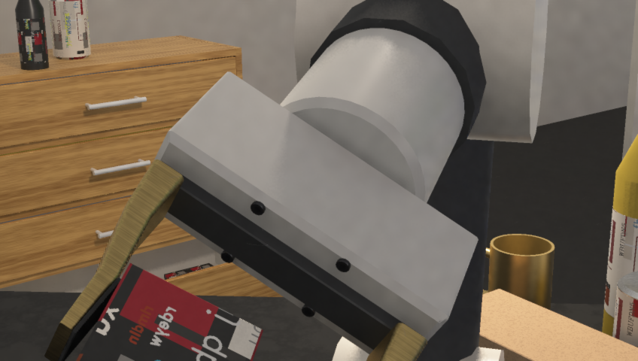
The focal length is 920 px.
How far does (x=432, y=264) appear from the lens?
319 millimetres

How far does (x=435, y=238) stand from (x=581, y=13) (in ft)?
15.430

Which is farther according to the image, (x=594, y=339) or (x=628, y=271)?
(x=628, y=271)

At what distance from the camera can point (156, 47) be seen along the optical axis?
2294mm

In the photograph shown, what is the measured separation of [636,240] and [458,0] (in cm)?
56.7

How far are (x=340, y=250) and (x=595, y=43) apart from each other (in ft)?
15.956

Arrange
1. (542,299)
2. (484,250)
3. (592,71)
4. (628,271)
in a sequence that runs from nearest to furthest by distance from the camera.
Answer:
(484,250), (628,271), (542,299), (592,71)

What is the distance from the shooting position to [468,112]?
0.398 metres

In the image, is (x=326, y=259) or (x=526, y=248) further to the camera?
(x=526, y=248)

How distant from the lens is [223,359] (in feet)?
0.830

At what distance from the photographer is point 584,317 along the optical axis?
1.033 m

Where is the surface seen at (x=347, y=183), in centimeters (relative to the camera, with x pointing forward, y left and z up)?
(32.8, -1.0, -0.1)

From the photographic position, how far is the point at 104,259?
0.270m

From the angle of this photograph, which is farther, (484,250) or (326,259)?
(484,250)

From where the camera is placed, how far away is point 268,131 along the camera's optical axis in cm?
32.8

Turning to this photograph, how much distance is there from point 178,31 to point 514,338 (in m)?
2.678

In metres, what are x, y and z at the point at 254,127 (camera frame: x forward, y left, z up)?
(0.326, 0.023, 0.019)

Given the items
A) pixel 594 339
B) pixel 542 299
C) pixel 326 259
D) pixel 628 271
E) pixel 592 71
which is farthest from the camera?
pixel 592 71

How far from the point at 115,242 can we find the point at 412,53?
15.6cm

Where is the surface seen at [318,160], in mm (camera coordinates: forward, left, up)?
(329, 0, 7)

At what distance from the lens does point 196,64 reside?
7.210 feet

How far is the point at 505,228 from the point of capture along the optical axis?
326.1 cm

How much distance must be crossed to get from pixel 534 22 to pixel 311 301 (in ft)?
0.565
